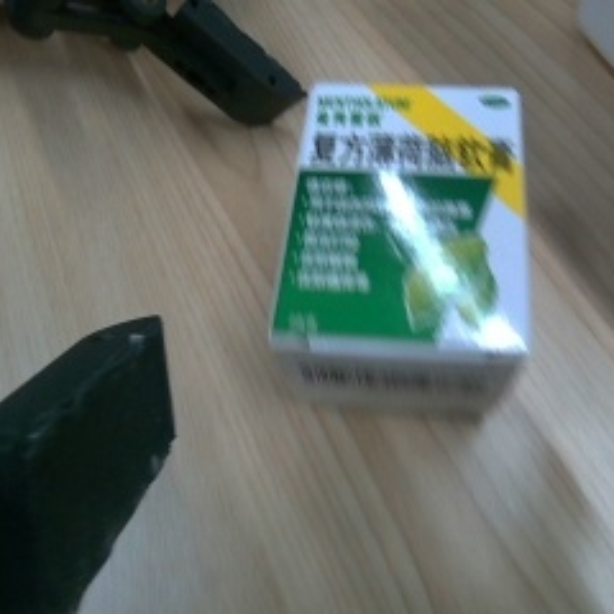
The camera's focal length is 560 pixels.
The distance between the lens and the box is eleven centimetres.
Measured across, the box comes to five centimetres.
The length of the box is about eight centimetres.
